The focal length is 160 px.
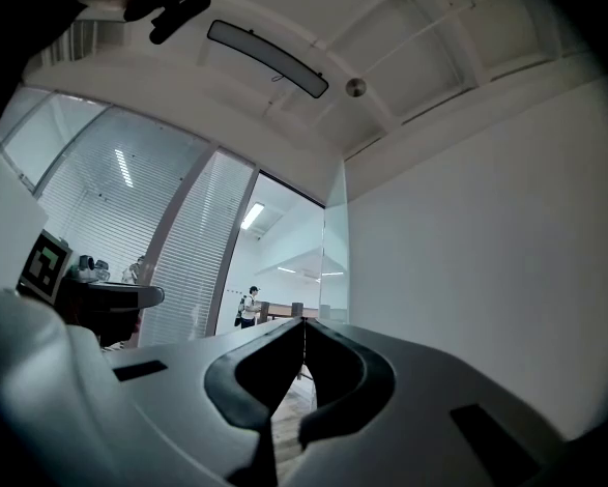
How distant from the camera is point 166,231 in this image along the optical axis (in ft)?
2.579

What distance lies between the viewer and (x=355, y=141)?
7.450ft

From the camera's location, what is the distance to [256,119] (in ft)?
4.994

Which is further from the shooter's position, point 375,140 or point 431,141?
point 375,140

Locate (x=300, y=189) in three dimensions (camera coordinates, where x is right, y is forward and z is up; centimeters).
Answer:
(-3.5, 161.5, 58.7)

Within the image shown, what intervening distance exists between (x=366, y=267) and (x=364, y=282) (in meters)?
0.144

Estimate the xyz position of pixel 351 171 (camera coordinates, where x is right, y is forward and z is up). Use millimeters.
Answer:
(780, 2338, 1182)

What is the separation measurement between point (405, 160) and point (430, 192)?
28.60 inches

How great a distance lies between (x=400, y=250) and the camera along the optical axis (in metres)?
1.225

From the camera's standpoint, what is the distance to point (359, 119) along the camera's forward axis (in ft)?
6.229

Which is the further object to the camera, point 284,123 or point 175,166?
point 284,123

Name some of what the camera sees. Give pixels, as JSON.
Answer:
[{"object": "person", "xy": [251, 304]}]

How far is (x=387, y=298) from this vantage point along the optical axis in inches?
46.60

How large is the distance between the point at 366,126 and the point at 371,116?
0.624 ft

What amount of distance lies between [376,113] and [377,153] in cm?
57.9

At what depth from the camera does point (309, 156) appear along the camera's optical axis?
6.263 ft

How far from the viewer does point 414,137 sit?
1489 mm
